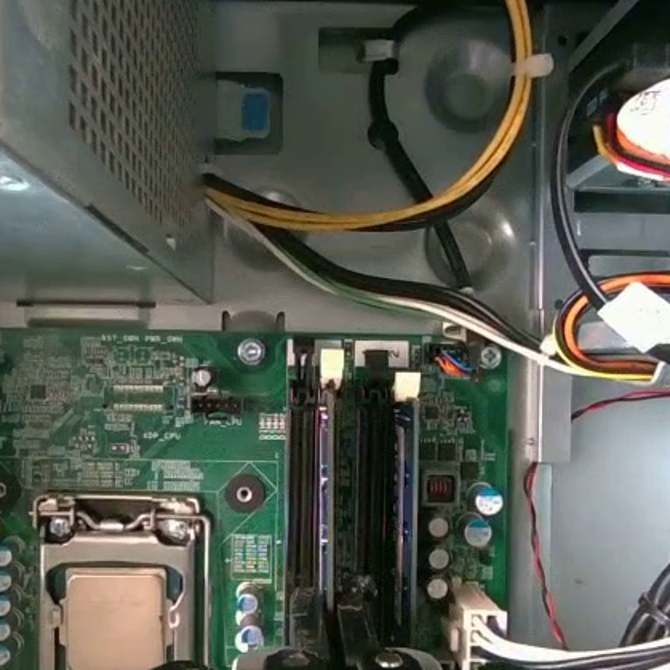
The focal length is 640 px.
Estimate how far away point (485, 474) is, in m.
0.192
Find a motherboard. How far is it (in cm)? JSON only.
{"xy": [34, 515], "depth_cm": 18.7}
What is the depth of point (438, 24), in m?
0.202
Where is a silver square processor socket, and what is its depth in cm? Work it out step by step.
Location: (112, 632)
Edge pixels: (63, 622), (165, 622)
Size in pixels = 165 − 63 = 102 px
Actual size ≈ 3.0 cm
Distance from the camera = focal length × actual size / size in pixels = 640 × 3.0 / 102 = 18.8 cm
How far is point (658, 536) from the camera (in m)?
0.208
